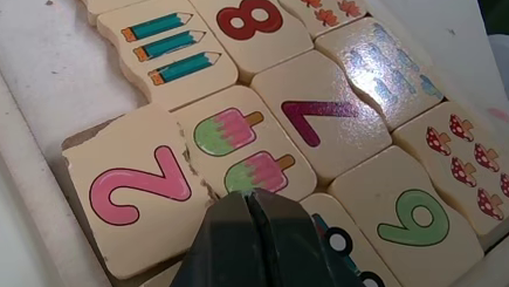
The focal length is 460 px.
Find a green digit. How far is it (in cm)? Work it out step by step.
Location: (408, 234)
Edge pixels: (395, 209), (440, 241)
Span in pixels = √((440 - 395)² + (241 - 209)²) = 55 px
True span ≈ 1.3 cm
Distance = focal length × true span / span in pixels = 460 × 1.3 / 55 = 10.9 cm
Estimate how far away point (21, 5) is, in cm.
12.9
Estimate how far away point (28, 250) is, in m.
0.100
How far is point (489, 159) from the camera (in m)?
0.131
